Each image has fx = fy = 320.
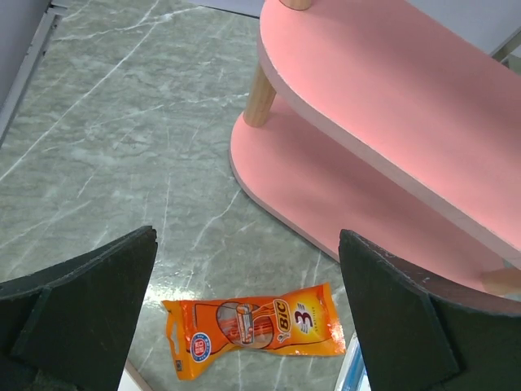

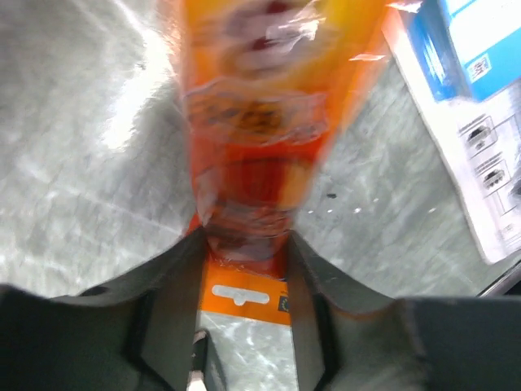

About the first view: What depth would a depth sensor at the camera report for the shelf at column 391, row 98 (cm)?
24.1
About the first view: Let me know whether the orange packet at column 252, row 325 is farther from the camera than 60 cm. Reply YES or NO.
NO.
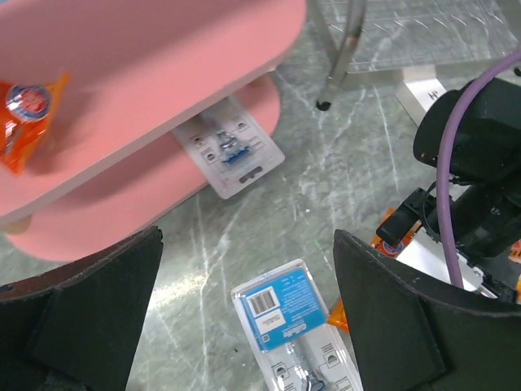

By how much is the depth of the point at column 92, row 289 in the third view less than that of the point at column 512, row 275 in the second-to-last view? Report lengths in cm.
11.8
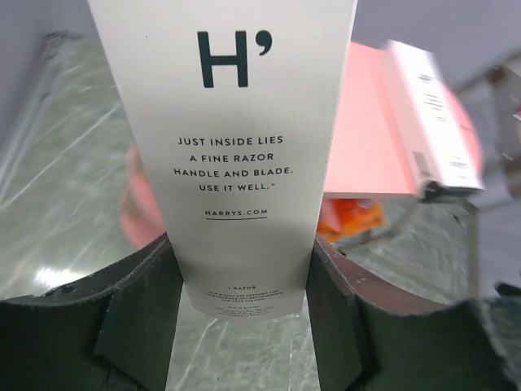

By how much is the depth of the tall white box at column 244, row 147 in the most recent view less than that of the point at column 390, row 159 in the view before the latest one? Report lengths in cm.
39.8
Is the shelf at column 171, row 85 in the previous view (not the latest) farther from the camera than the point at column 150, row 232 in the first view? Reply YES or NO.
YES.
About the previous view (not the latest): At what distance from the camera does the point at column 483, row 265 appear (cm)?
27.0
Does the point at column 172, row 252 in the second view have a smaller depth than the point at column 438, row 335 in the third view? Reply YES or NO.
NO.
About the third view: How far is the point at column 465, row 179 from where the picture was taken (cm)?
24.1
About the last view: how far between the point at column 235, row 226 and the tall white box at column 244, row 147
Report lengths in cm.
3.1
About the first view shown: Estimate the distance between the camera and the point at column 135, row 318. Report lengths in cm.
12.7
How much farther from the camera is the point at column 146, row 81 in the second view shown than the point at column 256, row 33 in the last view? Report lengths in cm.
6.8
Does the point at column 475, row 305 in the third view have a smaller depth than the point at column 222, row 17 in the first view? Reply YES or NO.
YES.
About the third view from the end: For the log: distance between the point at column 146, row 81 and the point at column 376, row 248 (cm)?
14.9
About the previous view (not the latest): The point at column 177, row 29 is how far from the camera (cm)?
27.9
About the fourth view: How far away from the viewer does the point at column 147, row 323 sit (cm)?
9.3
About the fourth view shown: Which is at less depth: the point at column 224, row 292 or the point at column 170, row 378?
point at column 224, row 292
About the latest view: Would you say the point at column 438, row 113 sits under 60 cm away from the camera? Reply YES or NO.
YES.
